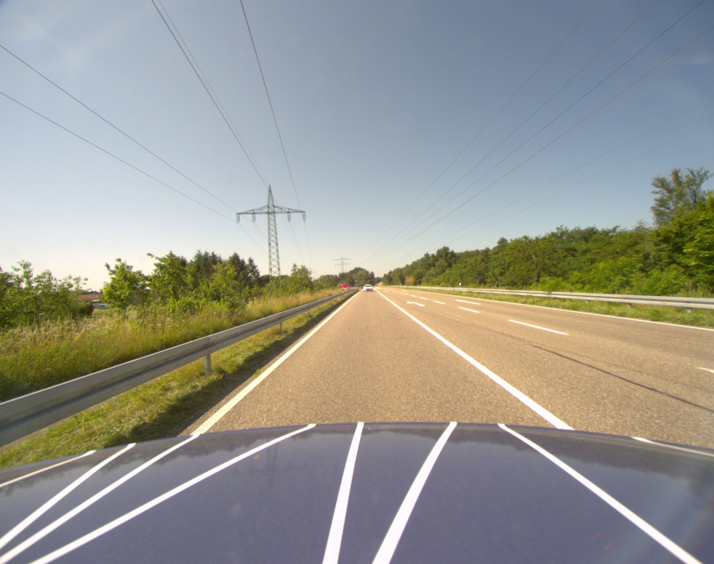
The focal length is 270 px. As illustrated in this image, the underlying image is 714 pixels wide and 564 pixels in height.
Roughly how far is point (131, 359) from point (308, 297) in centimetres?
2182

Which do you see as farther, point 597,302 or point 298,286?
point 298,286

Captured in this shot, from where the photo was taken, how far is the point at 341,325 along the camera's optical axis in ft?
37.5

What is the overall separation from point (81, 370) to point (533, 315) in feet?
49.6

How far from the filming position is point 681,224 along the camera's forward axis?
610 inches

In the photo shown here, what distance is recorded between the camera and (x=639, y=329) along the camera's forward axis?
8.23 metres

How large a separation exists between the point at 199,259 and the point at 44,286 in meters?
69.0

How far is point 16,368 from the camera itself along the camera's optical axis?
5.20 m

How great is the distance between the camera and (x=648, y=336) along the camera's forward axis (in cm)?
733

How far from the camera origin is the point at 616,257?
743 inches

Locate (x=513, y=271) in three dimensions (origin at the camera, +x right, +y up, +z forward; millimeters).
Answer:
(18186, 1252, 31539)

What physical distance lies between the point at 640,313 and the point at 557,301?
16.7 ft

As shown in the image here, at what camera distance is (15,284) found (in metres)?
13.5

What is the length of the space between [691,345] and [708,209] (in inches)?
447

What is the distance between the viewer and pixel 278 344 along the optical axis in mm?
7680

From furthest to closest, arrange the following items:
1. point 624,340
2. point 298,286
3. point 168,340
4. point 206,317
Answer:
1. point 298,286
2. point 206,317
3. point 168,340
4. point 624,340

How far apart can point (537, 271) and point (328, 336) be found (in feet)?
83.8

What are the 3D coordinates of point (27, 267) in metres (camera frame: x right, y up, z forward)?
(-16.45, 0.74, 13.96)

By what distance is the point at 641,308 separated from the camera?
1178 cm

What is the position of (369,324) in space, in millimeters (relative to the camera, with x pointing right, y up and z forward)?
(522, -1739, 11133)

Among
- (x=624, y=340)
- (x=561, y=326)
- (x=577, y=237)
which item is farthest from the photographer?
(x=577, y=237)

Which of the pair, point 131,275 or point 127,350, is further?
point 131,275

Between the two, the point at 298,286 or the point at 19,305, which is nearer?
the point at 19,305
